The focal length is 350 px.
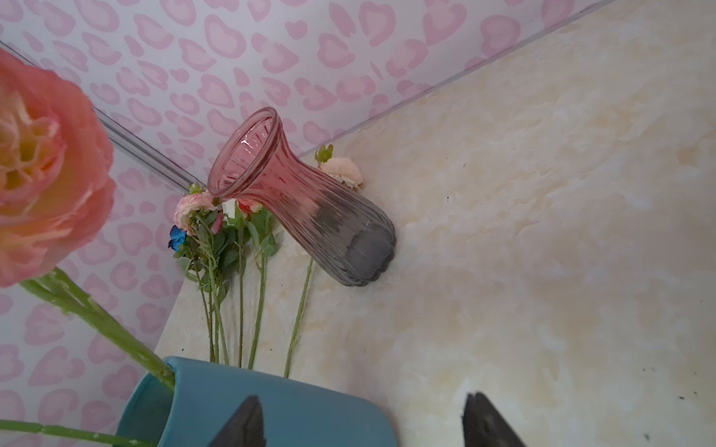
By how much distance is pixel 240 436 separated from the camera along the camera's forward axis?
0.079 m

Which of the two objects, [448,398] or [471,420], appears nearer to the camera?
[471,420]

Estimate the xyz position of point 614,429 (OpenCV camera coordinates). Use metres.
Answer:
(0.178, 0.133, 0.247)

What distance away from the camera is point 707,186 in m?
0.278

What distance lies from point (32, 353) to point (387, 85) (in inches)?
30.87

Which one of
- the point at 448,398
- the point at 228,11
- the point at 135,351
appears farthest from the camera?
the point at 228,11

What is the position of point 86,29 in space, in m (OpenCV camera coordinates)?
(-0.486, -0.327, 0.628)

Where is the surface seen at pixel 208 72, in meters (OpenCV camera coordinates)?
(-0.280, -0.265, 0.659)

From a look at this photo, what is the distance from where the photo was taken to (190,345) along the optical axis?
65.0 cm

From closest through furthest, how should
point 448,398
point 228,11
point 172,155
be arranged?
point 448,398 < point 228,11 < point 172,155

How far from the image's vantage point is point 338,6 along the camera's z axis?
0.525 meters

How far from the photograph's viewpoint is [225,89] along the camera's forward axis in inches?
26.96

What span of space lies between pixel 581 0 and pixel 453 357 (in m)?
0.469

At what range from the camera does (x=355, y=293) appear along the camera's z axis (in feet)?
1.516

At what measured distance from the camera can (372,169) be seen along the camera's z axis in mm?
565

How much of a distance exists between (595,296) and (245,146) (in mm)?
353

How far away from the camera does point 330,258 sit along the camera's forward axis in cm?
41.3

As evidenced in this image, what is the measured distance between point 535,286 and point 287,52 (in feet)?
1.690

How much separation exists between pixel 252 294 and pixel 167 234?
0.412 m

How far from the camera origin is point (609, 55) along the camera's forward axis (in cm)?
39.2

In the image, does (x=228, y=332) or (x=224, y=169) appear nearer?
(x=224, y=169)

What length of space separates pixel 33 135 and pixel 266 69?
57.4cm

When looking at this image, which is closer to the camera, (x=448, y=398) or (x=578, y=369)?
(x=578, y=369)
